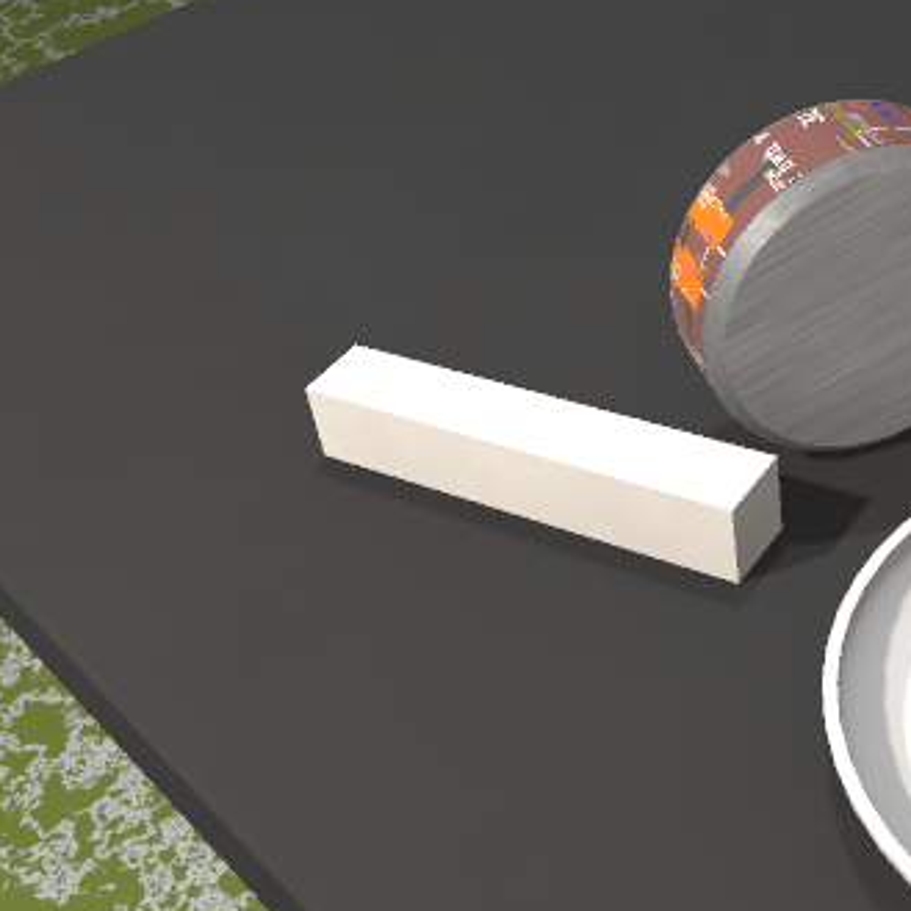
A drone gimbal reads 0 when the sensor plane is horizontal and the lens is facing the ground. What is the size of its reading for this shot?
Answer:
54 deg.
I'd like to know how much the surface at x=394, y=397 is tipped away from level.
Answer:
1 deg.
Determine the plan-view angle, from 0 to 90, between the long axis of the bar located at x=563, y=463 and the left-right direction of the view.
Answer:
36 deg.
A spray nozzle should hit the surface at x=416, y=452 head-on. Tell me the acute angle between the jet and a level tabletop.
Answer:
0 deg.
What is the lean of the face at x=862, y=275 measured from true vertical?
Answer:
0 deg.
